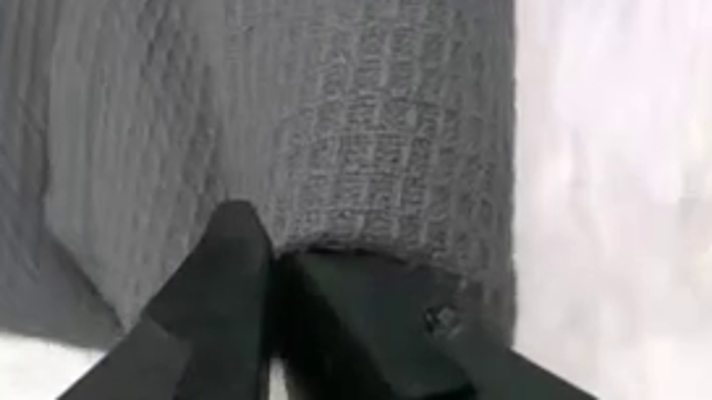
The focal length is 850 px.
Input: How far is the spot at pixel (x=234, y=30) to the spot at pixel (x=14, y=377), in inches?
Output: 3 inches.
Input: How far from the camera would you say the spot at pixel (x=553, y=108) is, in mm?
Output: 169 millimetres.
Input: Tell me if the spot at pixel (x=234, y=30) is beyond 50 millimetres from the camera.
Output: Yes.
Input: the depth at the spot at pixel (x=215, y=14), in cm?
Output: 12 centimetres.
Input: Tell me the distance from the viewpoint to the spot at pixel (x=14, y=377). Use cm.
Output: 16 centimetres.
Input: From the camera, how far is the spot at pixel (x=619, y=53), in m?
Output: 0.17 metres.
